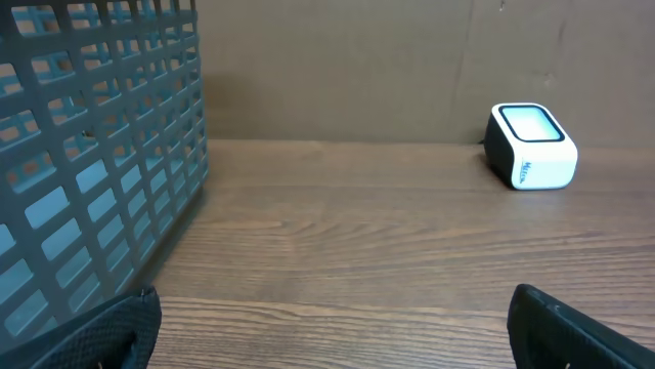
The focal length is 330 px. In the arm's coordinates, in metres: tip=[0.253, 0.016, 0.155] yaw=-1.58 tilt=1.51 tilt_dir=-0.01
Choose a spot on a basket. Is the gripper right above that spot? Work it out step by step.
Basket: pixel (103, 138)
Going straight down, the gripper lands: below the picture
Gap right in the picture ~ -0.150 m
Gap up in the picture ~ 0.139 m
Picture right, in the arm's axes = (cos(yaw), sin(yaw)) = (cos(-1.58), sin(-1.58)) = (-0.009, -1.000)
Picture up, in the arm's axes = (-sin(yaw), cos(yaw)) = (1.000, -0.009)
Move = gap right * picture right + gap up * picture up = -0.150 * (-0.009, -1.000) + 0.139 * (1.000, -0.009) = (0.140, 0.149) m
Target = tip + move = (0.253, 0.016) + (0.140, 0.149) = (0.393, 0.165) m
Length of the move = sqrt(0.140**2 + 0.149**2) = 0.204 m
Lined up (within 0.02 m)? 0.204 >= 0.02, so no
